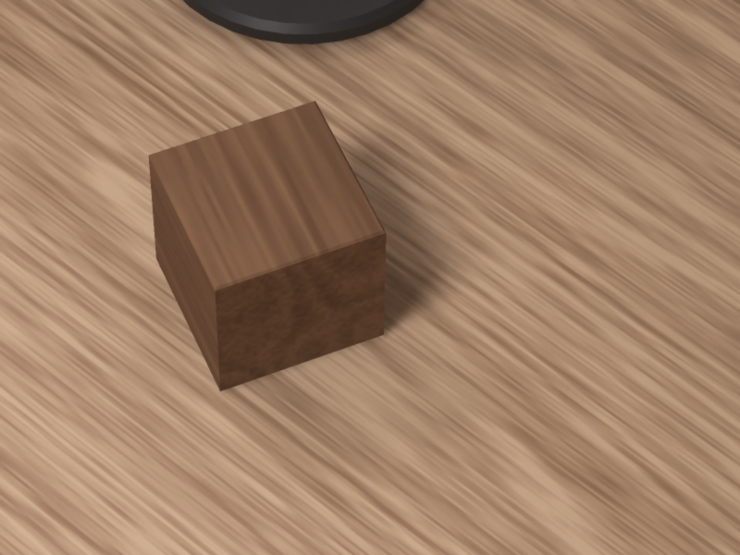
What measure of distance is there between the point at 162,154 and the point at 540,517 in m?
0.126

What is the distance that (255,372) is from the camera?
0.780 meters

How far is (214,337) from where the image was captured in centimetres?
76.5

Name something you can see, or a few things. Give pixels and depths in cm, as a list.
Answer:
- cube [268,244]: 75.3 cm

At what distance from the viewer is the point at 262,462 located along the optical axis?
769mm

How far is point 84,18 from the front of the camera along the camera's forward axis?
2.788ft

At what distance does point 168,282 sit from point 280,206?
5.1 cm

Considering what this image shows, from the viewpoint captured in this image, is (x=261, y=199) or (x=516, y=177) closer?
(x=261, y=199)

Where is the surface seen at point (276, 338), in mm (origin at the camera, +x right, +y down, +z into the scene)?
(-23, 15, 772)

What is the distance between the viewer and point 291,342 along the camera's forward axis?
0.776 metres

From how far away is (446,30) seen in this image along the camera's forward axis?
0.849 meters

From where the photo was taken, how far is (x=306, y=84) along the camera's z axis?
2.747ft

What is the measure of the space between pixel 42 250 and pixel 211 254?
7.1 centimetres

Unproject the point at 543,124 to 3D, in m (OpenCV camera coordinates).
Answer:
(0.045, -0.040, 0.830)

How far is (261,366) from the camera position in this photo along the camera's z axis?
779 millimetres

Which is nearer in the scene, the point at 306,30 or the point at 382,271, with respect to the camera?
the point at 382,271

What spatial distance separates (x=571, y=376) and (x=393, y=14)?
12.0cm
